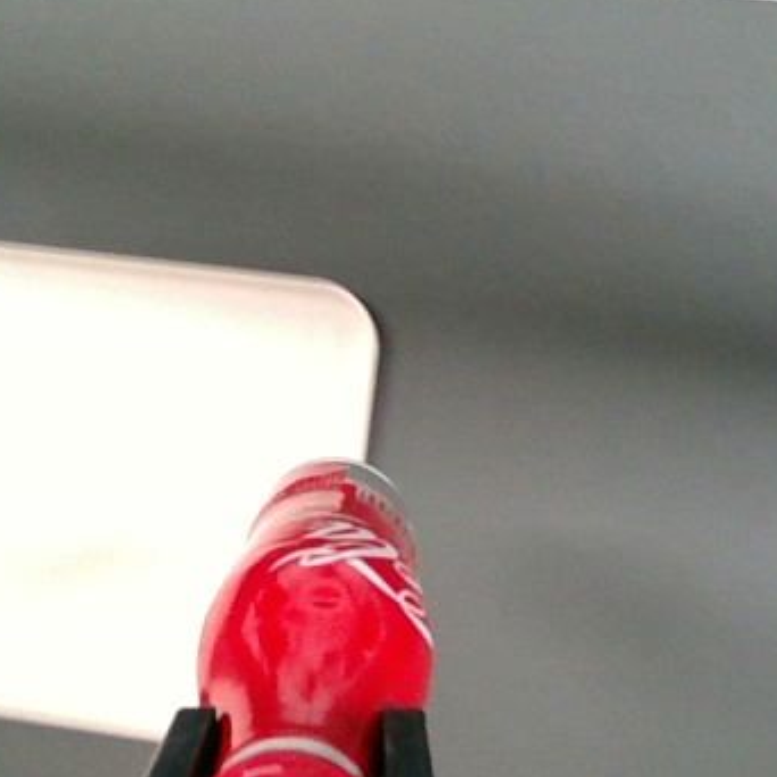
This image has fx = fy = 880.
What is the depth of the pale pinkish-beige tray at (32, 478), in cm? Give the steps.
Real span ≈ 27.3 cm
Endpoints: (5, 716), (59, 251)
Apparent span = √((59 - 5)² + (716 - 251)²) = 468 px
Distance = focal length · real span / apparent span = 880 · 27.3 / 468 = 51.3 cm
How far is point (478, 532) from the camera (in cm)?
49.4
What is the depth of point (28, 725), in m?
0.514
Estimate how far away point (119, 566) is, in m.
0.506
